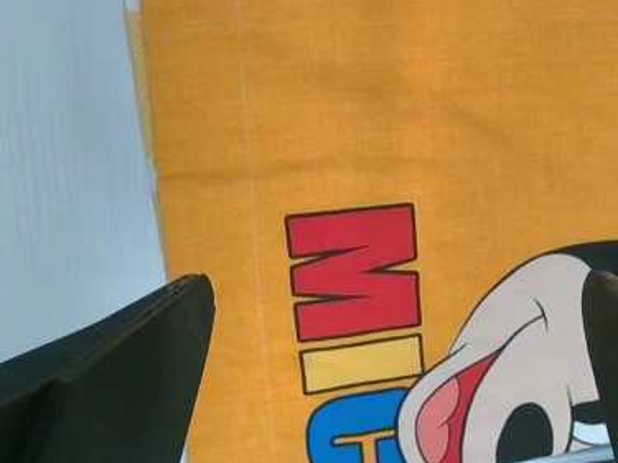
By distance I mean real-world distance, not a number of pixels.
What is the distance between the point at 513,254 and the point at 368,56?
14.8cm

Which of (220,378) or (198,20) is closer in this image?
(198,20)

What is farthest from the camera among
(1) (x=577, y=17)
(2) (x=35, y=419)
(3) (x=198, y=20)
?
(1) (x=577, y=17)

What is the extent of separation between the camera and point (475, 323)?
0.389 metres

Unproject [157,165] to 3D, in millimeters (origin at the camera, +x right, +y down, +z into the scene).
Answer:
(-78, -35, 345)

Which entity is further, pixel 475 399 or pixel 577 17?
pixel 475 399

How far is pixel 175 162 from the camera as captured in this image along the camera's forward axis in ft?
1.133

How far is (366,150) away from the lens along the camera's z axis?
14.05 inches

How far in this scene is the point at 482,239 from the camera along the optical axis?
377 mm

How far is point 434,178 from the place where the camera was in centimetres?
36.5

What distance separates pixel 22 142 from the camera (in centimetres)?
33.6

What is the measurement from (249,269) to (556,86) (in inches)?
8.14

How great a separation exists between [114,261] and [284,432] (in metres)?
0.138

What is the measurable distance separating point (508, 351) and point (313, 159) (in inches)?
6.81

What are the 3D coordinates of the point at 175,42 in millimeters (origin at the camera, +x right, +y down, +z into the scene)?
(-67, -97, 334)

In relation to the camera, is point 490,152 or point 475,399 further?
point 475,399

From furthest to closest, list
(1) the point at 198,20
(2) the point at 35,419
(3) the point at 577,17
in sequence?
1. (3) the point at 577,17
2. (1) the point at 198,20
3. (2) the point at 35,419

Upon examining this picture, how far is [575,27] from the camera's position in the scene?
1.171 ft

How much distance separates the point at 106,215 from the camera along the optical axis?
1.143 feet

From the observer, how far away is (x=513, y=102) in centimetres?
36.2

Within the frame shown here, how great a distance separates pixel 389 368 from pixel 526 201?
0.425 ft

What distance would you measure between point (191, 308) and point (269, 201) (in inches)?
8.60

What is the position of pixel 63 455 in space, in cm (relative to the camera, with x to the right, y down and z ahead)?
(-3.2, 3.0, 9.1)
